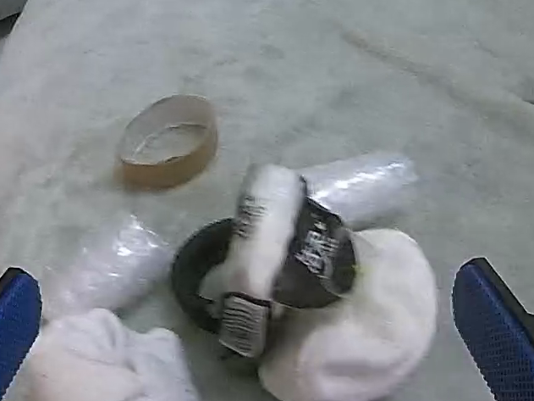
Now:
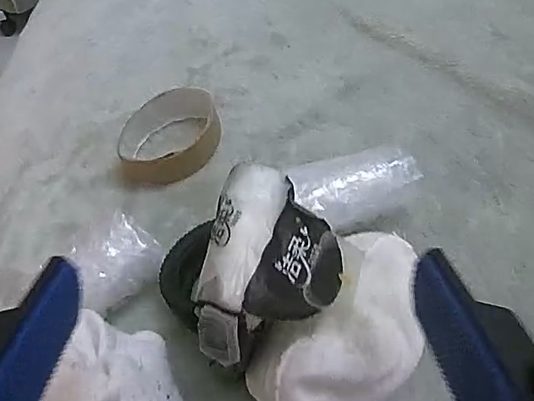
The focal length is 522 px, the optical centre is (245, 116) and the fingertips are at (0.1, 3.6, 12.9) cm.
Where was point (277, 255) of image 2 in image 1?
[296, 248]
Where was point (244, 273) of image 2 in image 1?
[272, 264]
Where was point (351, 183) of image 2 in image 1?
[354, 184]
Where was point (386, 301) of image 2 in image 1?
[398, 291]
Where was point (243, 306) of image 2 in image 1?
[271, 295]
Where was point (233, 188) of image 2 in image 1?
[252, 186]
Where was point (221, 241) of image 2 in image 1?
[246, 235]
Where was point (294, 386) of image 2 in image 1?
[316, 371]
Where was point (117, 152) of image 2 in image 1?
[117, 157]
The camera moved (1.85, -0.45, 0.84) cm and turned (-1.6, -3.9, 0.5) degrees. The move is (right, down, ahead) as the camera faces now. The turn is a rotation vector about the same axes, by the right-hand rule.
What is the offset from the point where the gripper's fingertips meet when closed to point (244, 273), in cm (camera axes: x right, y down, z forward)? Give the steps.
In image 1: (272, 264)
Lens distortion: small
Without the rotation = (272, 264) rotated by (1.6, 3.9, -0.5) degrees = (309, 249)
Shift in x = 309 - 244 = 65 px
Pixels from centre = 309 - 245 = 64 px
Depth = (focal length * move right - pixels from centre * move ahead) / shift = (522 * 1.85 - 64 * 0.84) / 65 = (965.7 - 53.76) / 65 = 911.94 / 65 = 14.0 cm
Right of the camera = (x - centre x) * depth / focal length = (244 - 245) * 14.0 / 522 = 0.0 cm
Down from the camera = (y - centre y) * depth / focal length = (273 - 116) * 14.0 / 522 = 4.2 cm
Offset = (right, down, depth) - fingertips = (0.0, 4.2, 14.0) - (0.1, 3.6, 12.9) = (-0.1, 0.6, 1.1) cm
If I closed now, would that point be between the fingertips? maybe
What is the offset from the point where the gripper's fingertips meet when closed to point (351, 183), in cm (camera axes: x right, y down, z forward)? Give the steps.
In image 1: (354, 184)
Lens distortion: small
Without the rotation = (354, 184) rotated by (1.6, 3.9, -0.5) degrees = (392, 169)
Shift in x = 392 - 351 = 41 px
Pixels from centre = 392 - 245 = 147 px
Depth = (focal length * move right - pixels from centre * move ahead) / shift = (522 * 1.85 - 147 * 0.84) / 41 = (965.7 - 123.48) / 41 = 842.22 / 41 = 20.5 cm
Right of the camera = (x - centre x) * depth / focal length = (351 - 245) * 20.5 / 522 = 4.2 cm
Down from the camera = (y - centre y) * depth / focal length = (183 - 116) * 20.5 / 522 = 2.6 cm
Offset = (right, down, depth) - fingertips = (4.2, 2.6, 20.5) - (0.1, 3.6, 12.9) = (4.1, -1.0, 7.6) cm
If I closed now, would that point be between the fingertips? no
